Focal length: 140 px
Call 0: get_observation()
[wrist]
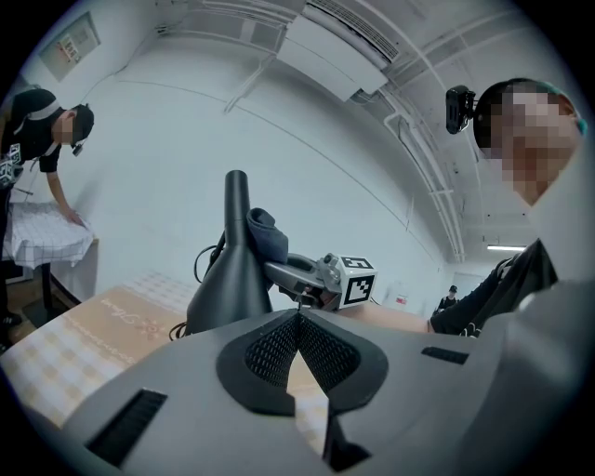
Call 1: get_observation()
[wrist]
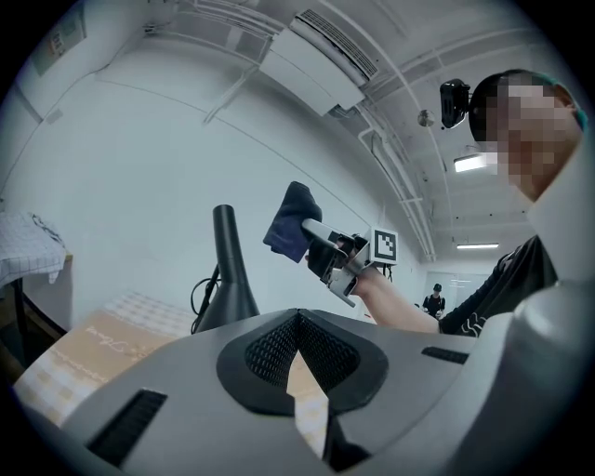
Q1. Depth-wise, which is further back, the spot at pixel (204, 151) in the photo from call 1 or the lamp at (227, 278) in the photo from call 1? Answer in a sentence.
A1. Of the spot at pixel (204, 151) in the photo from call 1 and the lamp at (227, 278) in the photo from call 1, the one sitting further away is the spot at pixel (204, 151) in the photo from call 1.

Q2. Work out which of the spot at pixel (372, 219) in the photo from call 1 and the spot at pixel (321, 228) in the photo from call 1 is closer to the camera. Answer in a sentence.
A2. Between the spot at pixel (321, 228) in the photo from call 1 and the spot at pixel (372, 219) in the photo from call 1, the nearer to the camera turns out to be the spot at pixel (321, 228) in the photo from call 1.

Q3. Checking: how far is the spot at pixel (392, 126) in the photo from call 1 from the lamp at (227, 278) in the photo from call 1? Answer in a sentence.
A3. The real-world distance between the spot at pixel (392, 126) in the photo from call 1 and the lamp at (227, 278) in the photo from call 1 is approximately 283.6 cm.

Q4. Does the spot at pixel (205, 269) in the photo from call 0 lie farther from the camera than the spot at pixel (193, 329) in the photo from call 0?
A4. yes

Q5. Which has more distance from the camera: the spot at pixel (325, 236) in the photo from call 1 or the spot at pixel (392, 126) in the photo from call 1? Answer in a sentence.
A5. Checking the spot at pixel (392, 126) in the photo from call 1 against the spot at pixel (325, 236) in the photo from call 1, the farther from the camera turns out to be the spot at pixel (392, 126) in the photo from call 1.

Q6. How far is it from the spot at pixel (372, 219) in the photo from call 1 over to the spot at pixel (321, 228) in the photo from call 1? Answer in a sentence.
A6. The estimated distance from the spot at pixel (321, 228) in the photo from call 1 to the spot at pixel (372, 219) in the photo from call 1 is 214.8 cm.

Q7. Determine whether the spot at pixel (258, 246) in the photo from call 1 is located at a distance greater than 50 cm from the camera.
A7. yes

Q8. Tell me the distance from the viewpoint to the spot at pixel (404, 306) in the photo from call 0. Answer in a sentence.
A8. The range from the camera to the spot at pixel (404, 306) in the photo from call 0 is 150.7 cm.

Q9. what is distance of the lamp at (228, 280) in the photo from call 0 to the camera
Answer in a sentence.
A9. The lamp at (228, 280) in the photo from call 0 sits 16.5 cm from the camera.

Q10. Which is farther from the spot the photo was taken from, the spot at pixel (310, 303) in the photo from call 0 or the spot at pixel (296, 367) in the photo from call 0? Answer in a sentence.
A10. Depth comparison of the spot at pixel (310, 303) in the photo from call 0 and the spot at pixel (296, 367) in the photo from call 0: the farther is the spot at pixel (296, 367) in the photo from call 0.

